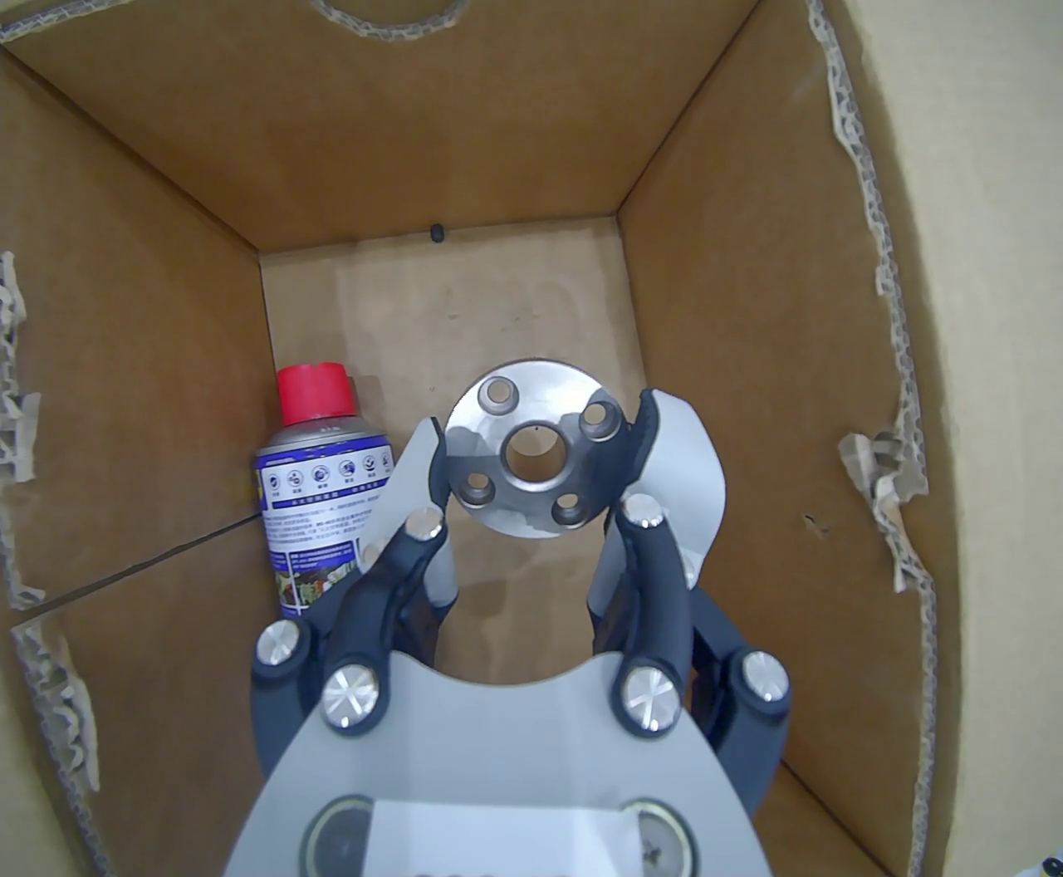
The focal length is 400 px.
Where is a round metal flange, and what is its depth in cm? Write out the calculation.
Position in the image: (515, 485)
Endpoints: (536, 360), (536, 537)
Span in pixels = 537 − 360 = 177 px
True span ≈ 5.4 cm
Distance = focal length × true span ÷ span in pixels = 400 × 5.4 ÷ 177 = 12.2 cm
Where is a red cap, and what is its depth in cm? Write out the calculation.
Position in the image: (315, 391)
Endpoints: (311, 364), (320, 418)
Span in pixels = √((320 − 311)² + (418 − 364)²) = 55 px
True span ≈ 2.6 cm
Distance = focal length × true span ÷ span in pixels = 400 × 2.6 ÷ 55 = 18.9 cm
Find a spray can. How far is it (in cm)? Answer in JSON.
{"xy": [322, 473], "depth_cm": 17.0}
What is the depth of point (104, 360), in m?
0.114
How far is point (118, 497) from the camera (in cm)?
11.4
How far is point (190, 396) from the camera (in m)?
0.153
